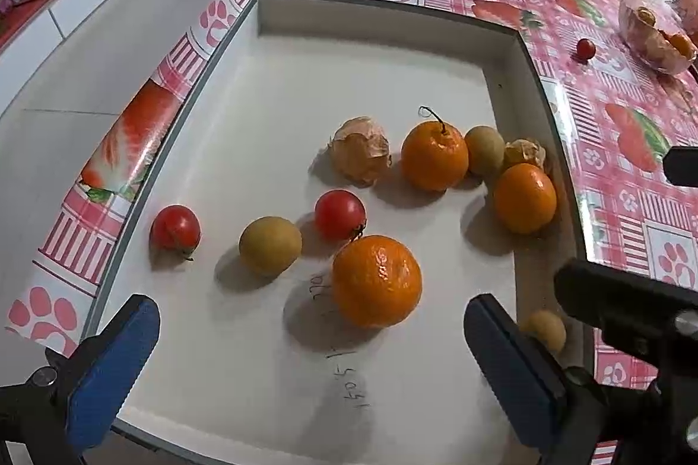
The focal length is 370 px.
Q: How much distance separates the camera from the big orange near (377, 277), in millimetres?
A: Roughly 131 mm.
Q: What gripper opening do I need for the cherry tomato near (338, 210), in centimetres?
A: Roughly 2.3 cm.
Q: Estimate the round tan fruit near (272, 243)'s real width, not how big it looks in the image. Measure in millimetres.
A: Roughly 27 mm.
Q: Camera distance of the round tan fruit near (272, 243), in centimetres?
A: Roughly 15.1 cm.
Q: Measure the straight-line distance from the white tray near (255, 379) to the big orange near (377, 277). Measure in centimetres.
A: Roughly 6.9 cm.
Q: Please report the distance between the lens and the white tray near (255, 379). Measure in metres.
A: Roughly 0.141 m.
